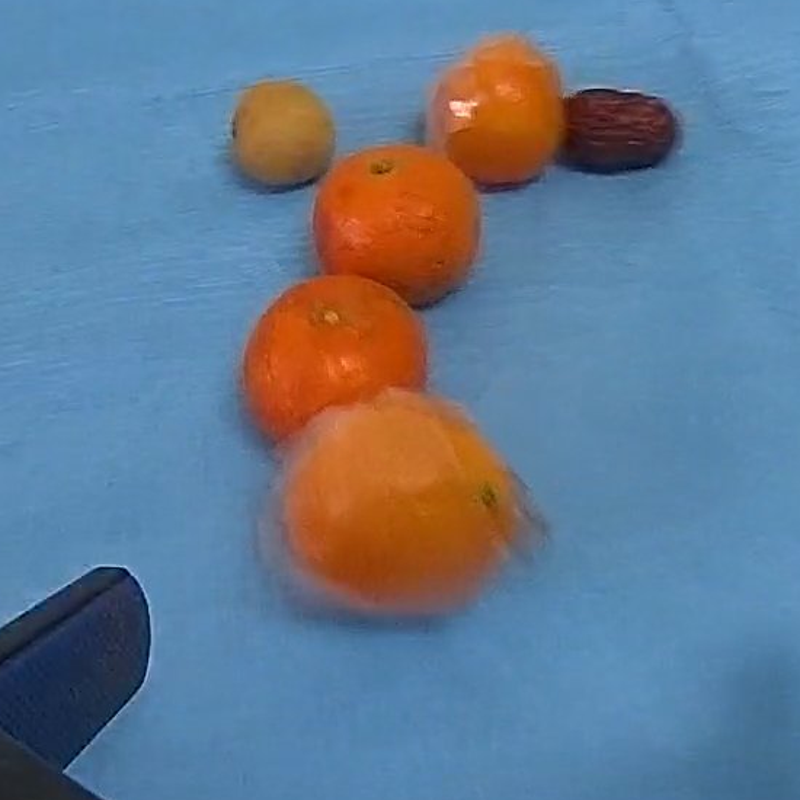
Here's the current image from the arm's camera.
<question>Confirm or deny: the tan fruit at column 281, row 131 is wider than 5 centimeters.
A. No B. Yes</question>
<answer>A</answer>
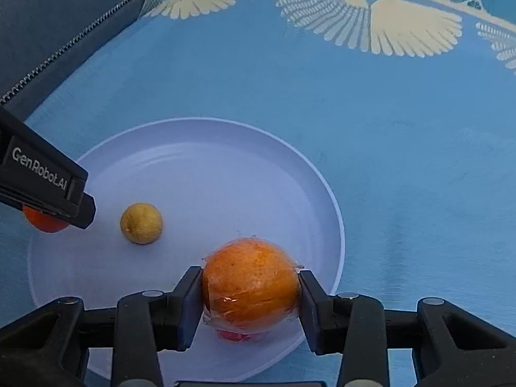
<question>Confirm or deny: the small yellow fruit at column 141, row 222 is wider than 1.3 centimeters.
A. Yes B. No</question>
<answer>A</answer>
